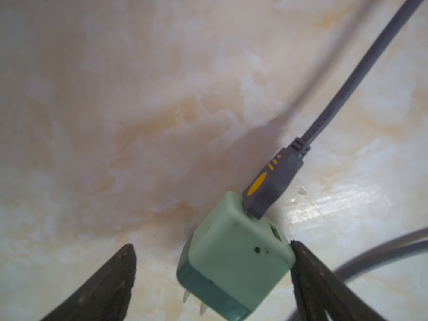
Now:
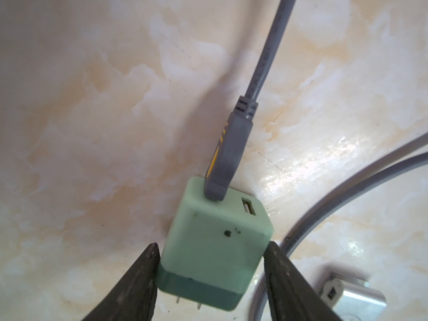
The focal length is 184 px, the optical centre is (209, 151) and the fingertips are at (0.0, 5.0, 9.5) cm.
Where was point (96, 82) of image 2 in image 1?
[186, 115]
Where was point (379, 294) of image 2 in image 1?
out of view
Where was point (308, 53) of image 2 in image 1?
[368, 128]
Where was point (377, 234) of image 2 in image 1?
[408, 301]
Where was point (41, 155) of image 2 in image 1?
[122, 163]
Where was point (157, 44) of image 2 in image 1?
[244, 97]
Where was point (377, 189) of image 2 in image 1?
[415, 258]
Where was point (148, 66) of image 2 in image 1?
[232, 112]
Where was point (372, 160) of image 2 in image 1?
[412, 229]
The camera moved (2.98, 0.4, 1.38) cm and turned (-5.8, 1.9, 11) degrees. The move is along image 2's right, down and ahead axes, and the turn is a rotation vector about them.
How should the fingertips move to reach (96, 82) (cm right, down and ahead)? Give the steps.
Same point in image 1: (186, 115)
Lens distortion: small
With the camera's turn undone = (186, 115) rotated by (5.8, -1.9, -11) degrees = (171, 101)
Shift in x = 171 − 96 = 75 px
Pixels from centre = 171 − 209 = -38 px
Depth = (focal length × move right − pixels from centre × move ahead) / shift = (184 × 2.98 − (-38) × 1.38) / 75 = (548.32 − (-52.44)) / 75 = 600.76 / 75 = 8.0 cm
Right of the camera ≈ -5.0 cm
Down from the camera ≈ -2.8 cm
Offset = (right, down, depth) − fingertips = (-5.0, -2.8, 8.0) − (0.0, 5.0, 9.5) = (-5.0, -7.8, -1.5) cm
Is that point where the fingertips would close? no
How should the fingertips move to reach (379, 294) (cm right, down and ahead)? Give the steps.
Same point in image 1: out of view, so can't triangulate
Depth by eye ≈ 10.4 cm
Right of the camera ≈ 9.6 cm
Down from the camera ≈ 7.6 cm
Offset = (right, down, depth) − fingertips = (9.6, 7.6, 10.4) − (0.0, 5.0, 9.5) = (9.6, 2.6, 0.9) cm
Is that point where the fingertips would close? no
